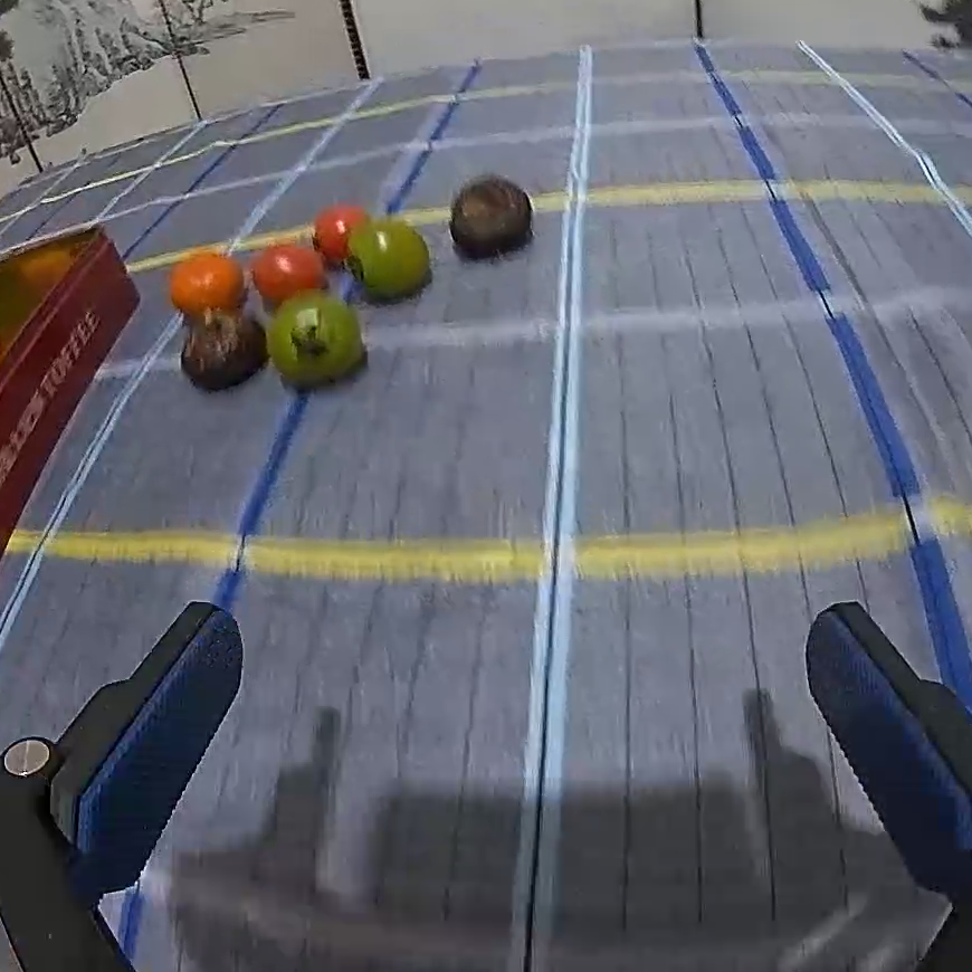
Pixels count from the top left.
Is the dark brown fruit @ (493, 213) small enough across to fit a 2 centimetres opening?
no
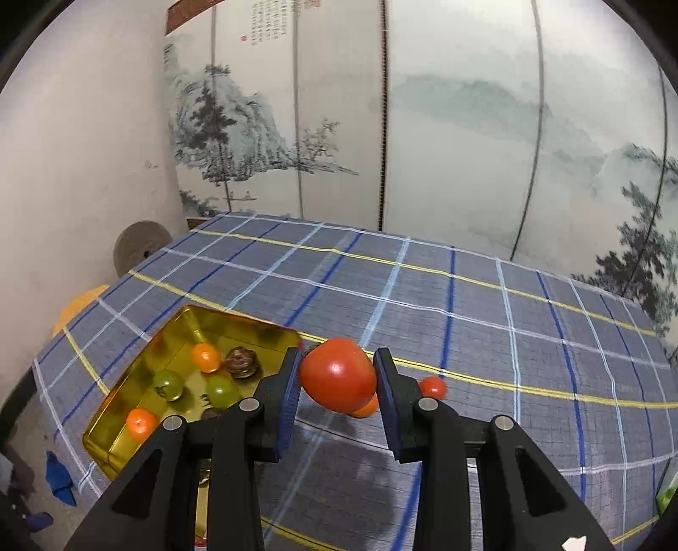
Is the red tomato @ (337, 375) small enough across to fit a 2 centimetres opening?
no
